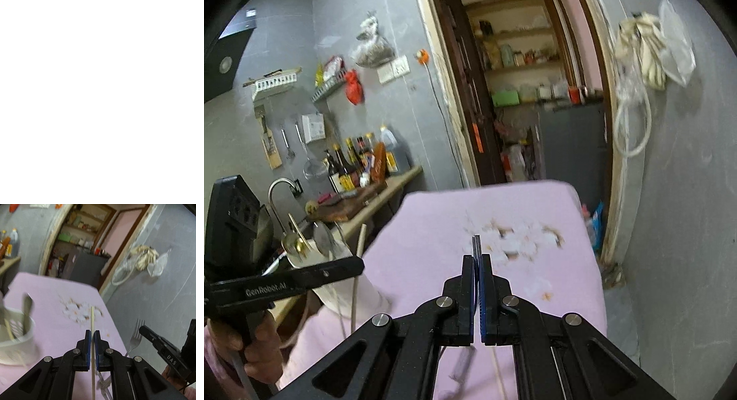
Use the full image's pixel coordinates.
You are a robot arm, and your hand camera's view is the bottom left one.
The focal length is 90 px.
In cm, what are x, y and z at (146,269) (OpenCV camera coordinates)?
(46.7, -32.1, 76.3)

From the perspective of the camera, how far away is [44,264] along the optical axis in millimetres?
678

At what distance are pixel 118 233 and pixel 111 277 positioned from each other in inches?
38.70

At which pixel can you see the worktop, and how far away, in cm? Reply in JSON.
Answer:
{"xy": [57, 297], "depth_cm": 37.9}

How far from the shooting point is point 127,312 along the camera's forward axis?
903mm

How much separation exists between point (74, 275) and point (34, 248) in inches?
28.35

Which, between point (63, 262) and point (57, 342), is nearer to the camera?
point (57, 342)

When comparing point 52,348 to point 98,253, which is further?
point 98,253

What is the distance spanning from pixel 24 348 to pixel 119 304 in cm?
98.7

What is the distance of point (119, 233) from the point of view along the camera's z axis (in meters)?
1.25

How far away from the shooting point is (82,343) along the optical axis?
9.1 centimetres

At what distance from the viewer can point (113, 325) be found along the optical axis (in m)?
0.41

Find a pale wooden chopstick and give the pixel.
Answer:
(92, 317)

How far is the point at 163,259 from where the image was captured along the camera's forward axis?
0.56 m

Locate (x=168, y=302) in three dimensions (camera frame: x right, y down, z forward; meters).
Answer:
(0.542, -0.011, 0.563)

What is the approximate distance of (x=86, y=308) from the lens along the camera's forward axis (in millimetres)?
417

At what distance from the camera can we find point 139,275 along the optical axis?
32.72 inches

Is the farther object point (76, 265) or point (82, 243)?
point (82, 243)

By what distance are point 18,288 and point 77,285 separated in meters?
0.33
